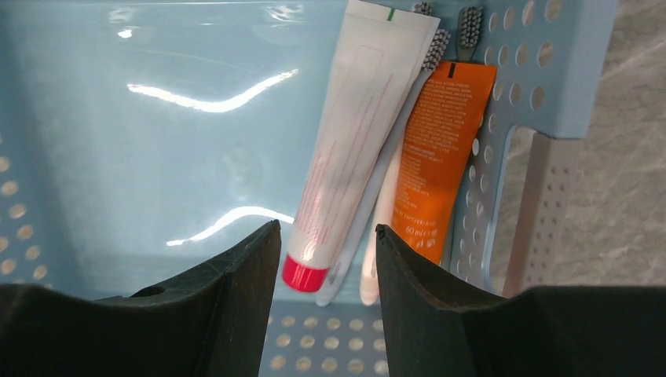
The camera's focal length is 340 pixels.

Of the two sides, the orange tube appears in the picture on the right.
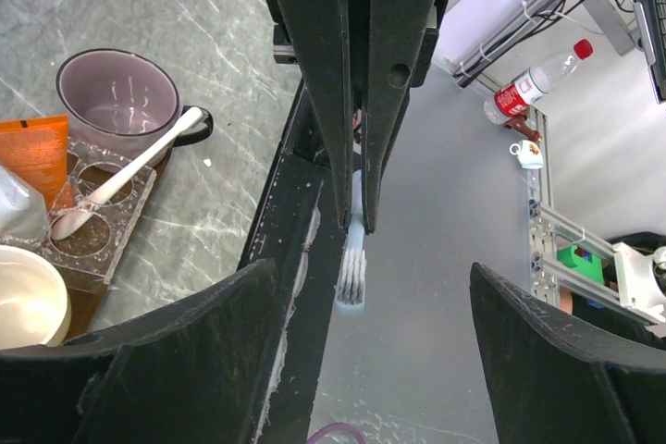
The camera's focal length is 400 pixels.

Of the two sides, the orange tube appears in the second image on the left.
